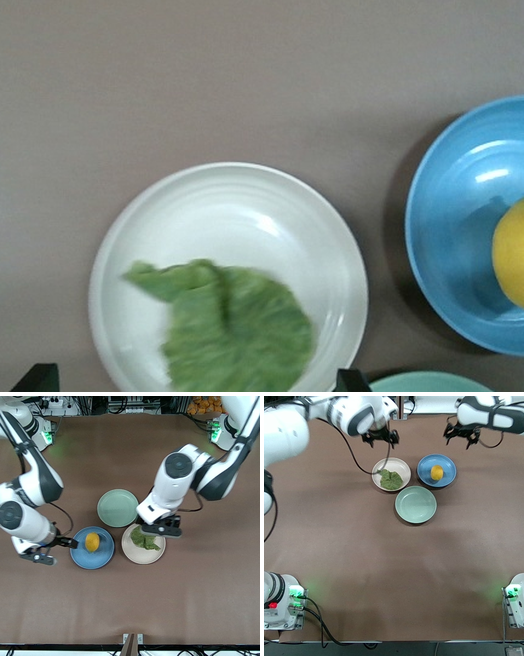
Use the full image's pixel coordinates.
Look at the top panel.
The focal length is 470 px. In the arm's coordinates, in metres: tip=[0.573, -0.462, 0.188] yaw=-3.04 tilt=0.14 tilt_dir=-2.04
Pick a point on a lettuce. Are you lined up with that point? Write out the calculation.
Lettuce: at (230, 335)
Where the gripper would land: (195, 307)
Offset right in the image ≈ 0.024 m
Offset up in the image ≈ -0.023 m
Image right, in the arm's axes = (cos(yaw), sin(yaw)) = (cos(-3.04), sin(-3.04)) = (-0.995, -0.101)
Image up, in the arm's axes = (-sin(yaw), cos(yaw)) = (0.101, -0.995)
Move = offset right · image right + offset up · image up = 0.024 · (-0.995, -0.101) + (-0.023) · (0.101, -0.995) = (-0.026, 0.020) m
Goal = tip + move = (0.573, -0.462) + (-0.026, 0.020) = (0.547, -0.442) m
Length of the move = √((-0.026)² + 0.020²) = 0.033 m
Lined up (within 0.02 m)? 0.033 ≥ 0.02, so no
